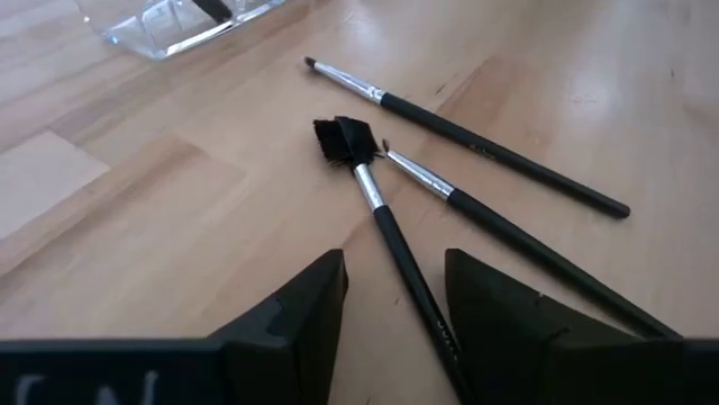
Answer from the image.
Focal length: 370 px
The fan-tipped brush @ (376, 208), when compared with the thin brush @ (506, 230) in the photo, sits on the left.
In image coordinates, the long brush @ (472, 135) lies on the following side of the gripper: right.
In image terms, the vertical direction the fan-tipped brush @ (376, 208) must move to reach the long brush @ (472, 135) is up.
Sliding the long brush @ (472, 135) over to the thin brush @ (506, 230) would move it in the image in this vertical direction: down.
